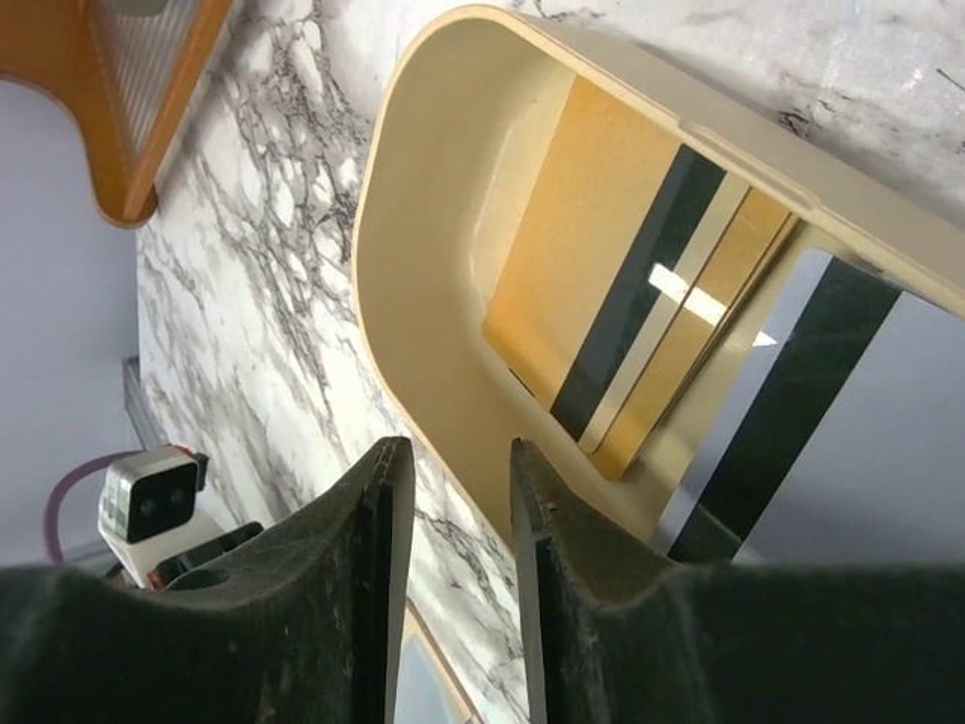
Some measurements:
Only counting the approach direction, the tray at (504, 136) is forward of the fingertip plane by 8.1 cm.
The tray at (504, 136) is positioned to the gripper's right.
